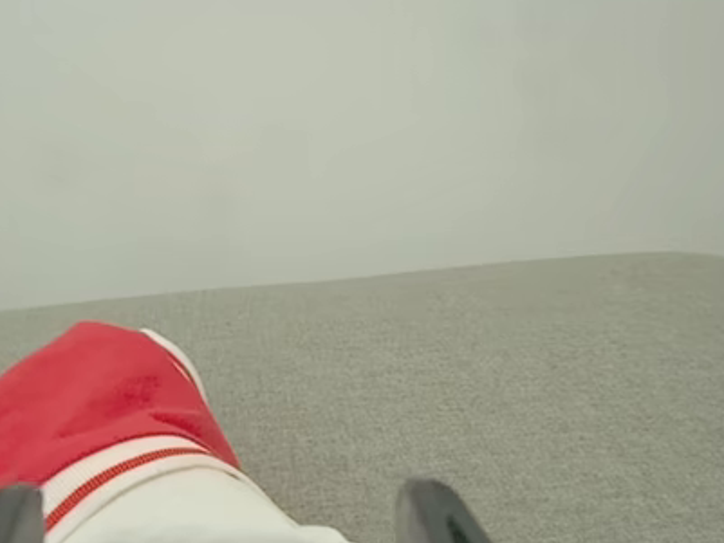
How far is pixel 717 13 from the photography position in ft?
2.324

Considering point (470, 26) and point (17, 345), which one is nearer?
point (17, 345)

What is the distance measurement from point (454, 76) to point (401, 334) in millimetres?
304

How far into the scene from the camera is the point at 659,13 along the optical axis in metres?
0.701

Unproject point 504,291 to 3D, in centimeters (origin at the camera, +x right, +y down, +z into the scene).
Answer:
(7.5, 1.2, 49.4)

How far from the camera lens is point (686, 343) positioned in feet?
1.406

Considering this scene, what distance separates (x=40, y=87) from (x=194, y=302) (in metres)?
0.252

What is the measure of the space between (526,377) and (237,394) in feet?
0.404

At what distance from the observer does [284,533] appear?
0.212 m

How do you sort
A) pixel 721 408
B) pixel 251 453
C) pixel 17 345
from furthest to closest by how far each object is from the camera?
pixel 17 345 > pixel 721 408 > pixel 251 453

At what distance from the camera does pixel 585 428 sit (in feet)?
1.147

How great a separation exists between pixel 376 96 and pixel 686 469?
16.54 inches

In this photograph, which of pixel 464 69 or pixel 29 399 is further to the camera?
pixel 464 69

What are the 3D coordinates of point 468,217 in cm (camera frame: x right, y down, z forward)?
(8.0, -3.8, 72.1)

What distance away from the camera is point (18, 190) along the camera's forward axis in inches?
25.78

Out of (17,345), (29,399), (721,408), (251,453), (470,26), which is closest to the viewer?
(29,399)

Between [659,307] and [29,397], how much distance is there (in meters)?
0.337

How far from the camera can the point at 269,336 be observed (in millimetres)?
430

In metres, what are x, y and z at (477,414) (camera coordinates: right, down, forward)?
(0.046, 0.056, 0.355)

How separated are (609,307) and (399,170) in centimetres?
26.6

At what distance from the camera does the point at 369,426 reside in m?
0.345

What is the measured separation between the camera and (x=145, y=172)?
668mm

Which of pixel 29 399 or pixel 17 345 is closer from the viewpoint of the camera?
pixel 29 399
